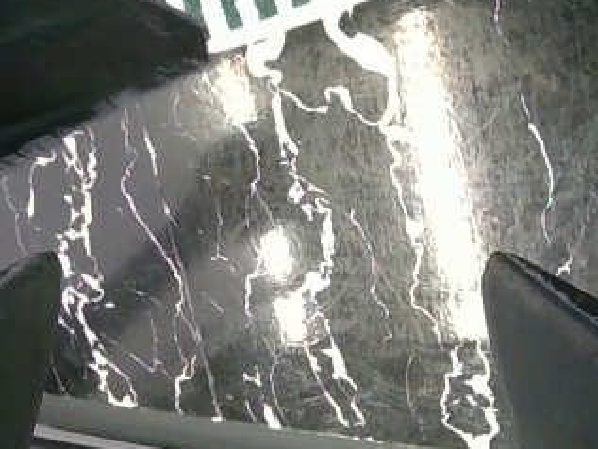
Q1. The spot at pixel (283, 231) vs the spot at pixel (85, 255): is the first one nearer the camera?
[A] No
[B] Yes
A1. [B]

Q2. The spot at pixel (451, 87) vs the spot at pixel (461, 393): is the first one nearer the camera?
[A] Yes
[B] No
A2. [A]

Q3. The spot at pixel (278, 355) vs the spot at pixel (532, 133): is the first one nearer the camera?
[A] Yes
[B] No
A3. [B]

